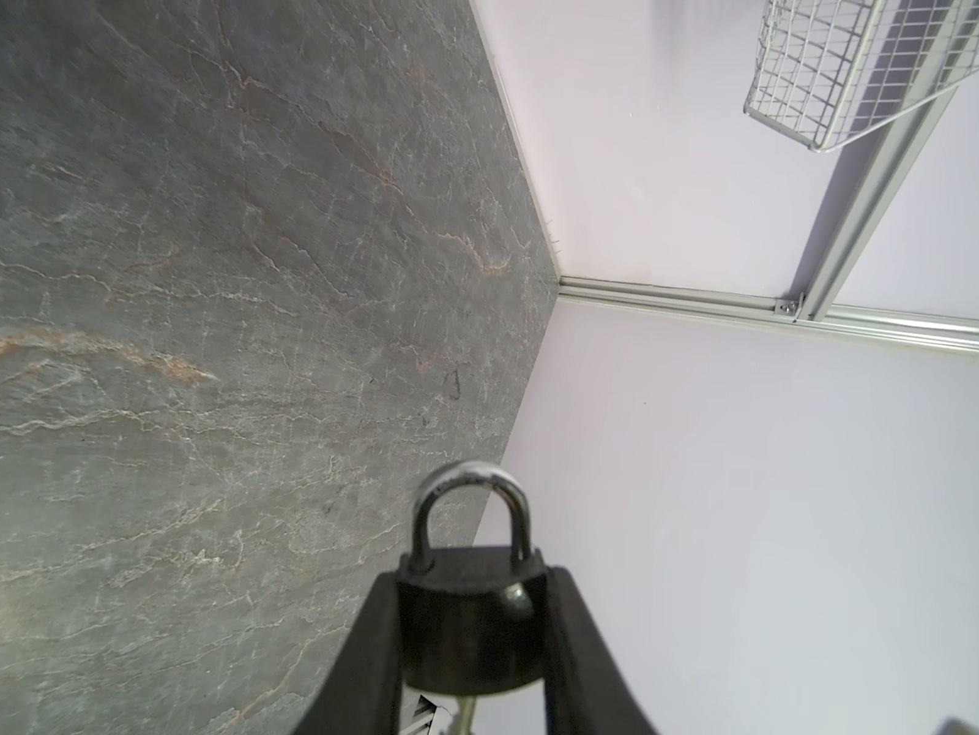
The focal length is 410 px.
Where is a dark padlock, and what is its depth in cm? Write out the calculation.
Position in the image: (470, 590)
Opposite edges: (398, 578), (546, 578)
Span in pixels = 546 - 398 = 148 px
True span: about 3.0 cm
Distance from the camera = focal length * true span / span in pixels = 410 * 3.0 / 148 = 8.3 cm
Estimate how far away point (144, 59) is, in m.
0.206
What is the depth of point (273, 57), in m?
0.258
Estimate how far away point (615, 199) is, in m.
0.612
